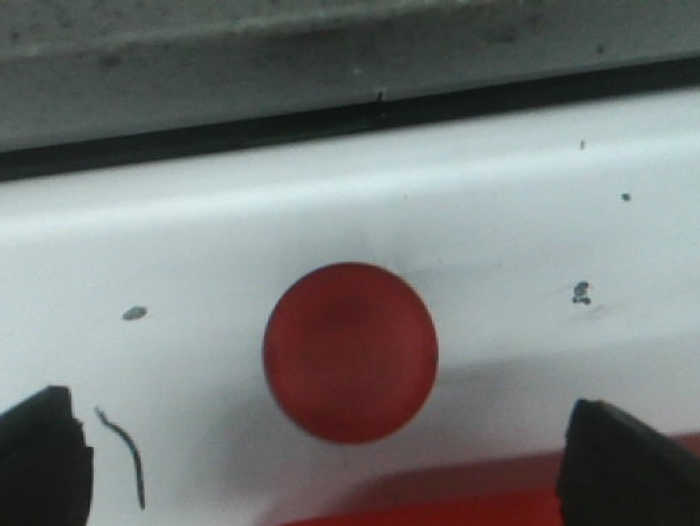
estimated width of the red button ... 3.8 cm
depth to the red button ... 14.2 cm
